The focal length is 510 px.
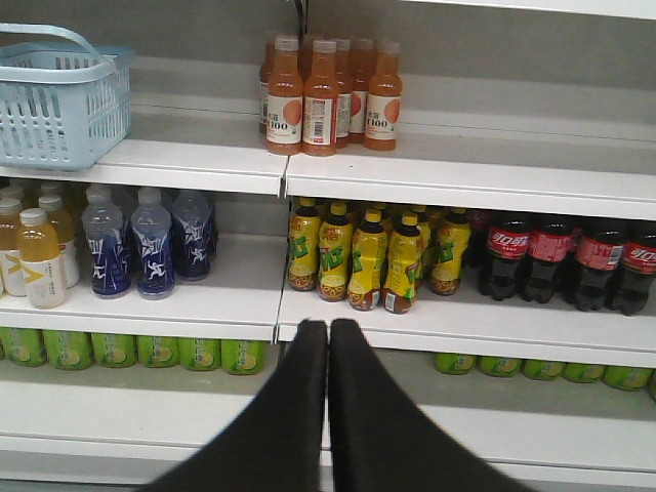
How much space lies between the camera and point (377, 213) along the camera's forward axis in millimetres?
946

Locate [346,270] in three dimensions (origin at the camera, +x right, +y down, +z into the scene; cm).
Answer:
(4.2, 7.9, 101.3)

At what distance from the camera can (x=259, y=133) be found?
103.4 centimetres

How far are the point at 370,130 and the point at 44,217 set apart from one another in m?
0.61

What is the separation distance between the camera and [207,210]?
3.482 ft

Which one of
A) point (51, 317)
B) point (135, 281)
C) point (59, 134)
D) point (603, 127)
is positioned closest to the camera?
point (59, 134)

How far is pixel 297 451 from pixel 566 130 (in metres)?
1.22

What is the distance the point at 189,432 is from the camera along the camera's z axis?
1041 mm

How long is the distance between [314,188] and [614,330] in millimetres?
676

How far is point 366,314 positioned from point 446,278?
194mm

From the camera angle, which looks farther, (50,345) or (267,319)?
(50,345)

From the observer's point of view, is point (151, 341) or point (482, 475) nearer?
point (482, 475)

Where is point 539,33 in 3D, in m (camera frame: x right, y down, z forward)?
(0.440, -0.408, 1.050)

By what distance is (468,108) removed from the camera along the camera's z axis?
1119mm

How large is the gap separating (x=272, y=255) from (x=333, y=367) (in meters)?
1.10

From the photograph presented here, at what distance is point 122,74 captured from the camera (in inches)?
34.25

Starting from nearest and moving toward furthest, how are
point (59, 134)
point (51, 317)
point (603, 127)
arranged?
point (59, 134) → point (51, 317) → point (603, 127)

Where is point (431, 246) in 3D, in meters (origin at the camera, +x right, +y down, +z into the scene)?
(0.221, 0.033, 1.069)

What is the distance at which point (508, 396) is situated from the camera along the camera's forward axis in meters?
1.19

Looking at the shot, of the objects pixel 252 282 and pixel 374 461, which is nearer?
pixel 374 461

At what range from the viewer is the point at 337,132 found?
96.6 centimetres

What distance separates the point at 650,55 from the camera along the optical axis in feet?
3.47

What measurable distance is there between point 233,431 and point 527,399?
1.26 meters
